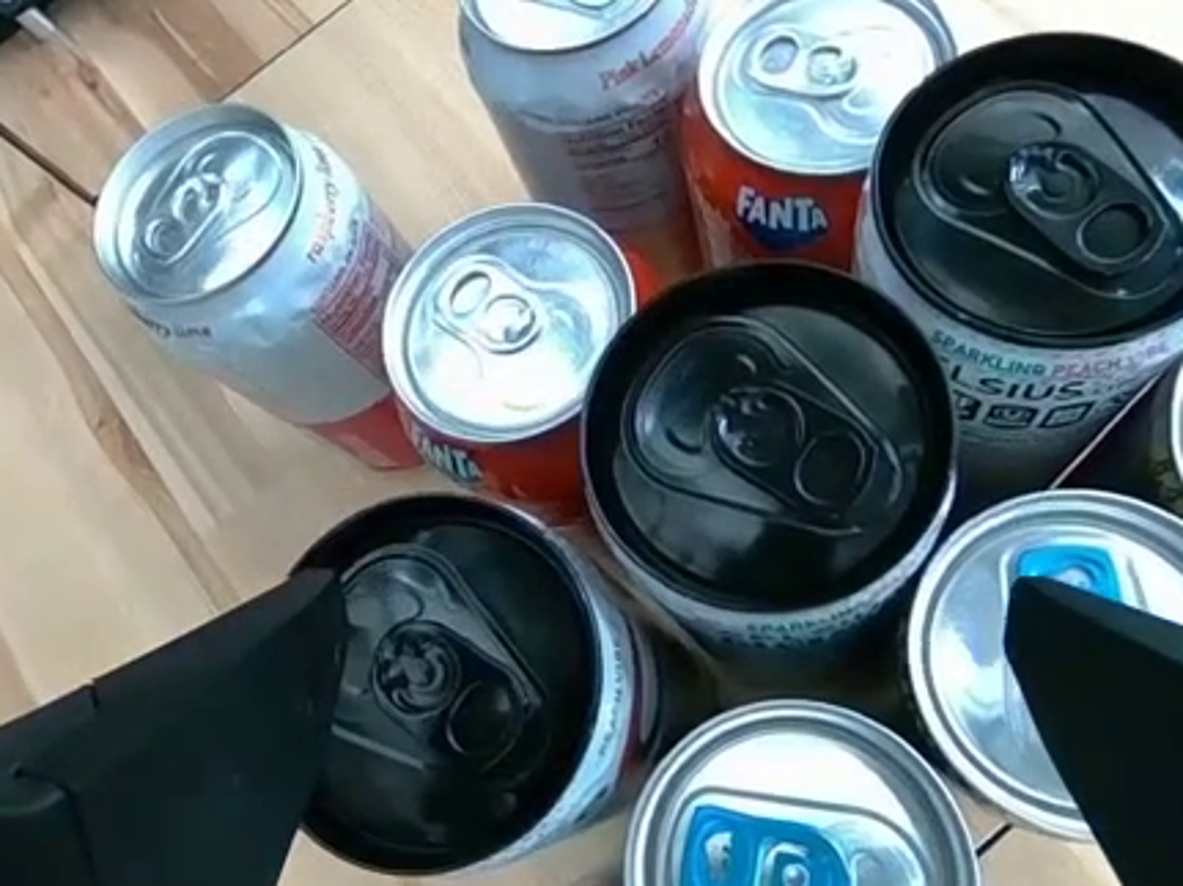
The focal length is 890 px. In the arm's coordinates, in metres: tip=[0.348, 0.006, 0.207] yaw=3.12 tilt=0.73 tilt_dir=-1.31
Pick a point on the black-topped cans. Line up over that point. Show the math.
Black-topped cans: pixel (764, 456)
Spot straight below the gripper: (722, 627)
Error right in the picture: about 0.007 m
Error up in the picture: about 0.024 m
Picture right, in the arm's axes = (cos(yaw), sin(yaw)) = (cos(3.12), sin(3.12)) = (-1.000, 0.022)
Picture up, in the arm's axes = (-sin(yaw), cos(yaw)) = (-0.022, -1.000)
Move = error right * picture right + error up * picture up = 0.007 * (-1.000, 0.022) + 0.024 * (-0.022, -1.000) = (-0.008, -0.024) m
New position = tip + move = (0.348, 0.006) + (-0.008, -0.024) = (0.340, -0.018) m
Length of the move = sqrt((-0.008)^2 + (-0.024)^2) = 0.025 m
Lined up to begin with (within 0.02 m)? 0.025 >= 0.02, so no
